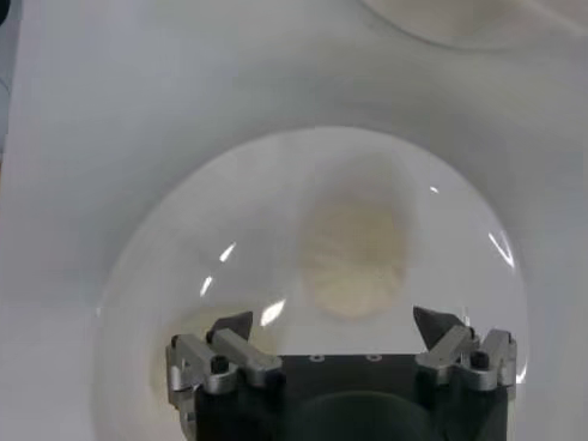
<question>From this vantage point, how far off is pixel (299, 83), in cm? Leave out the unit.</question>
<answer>28</answer>
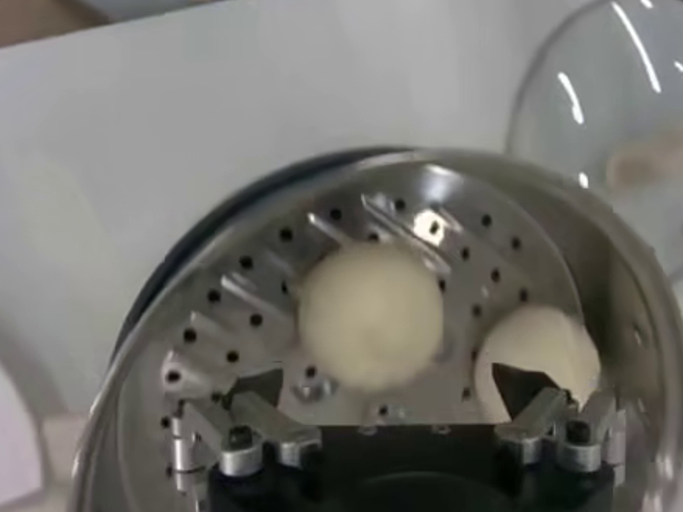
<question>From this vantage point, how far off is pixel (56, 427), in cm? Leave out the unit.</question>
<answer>39</answer>
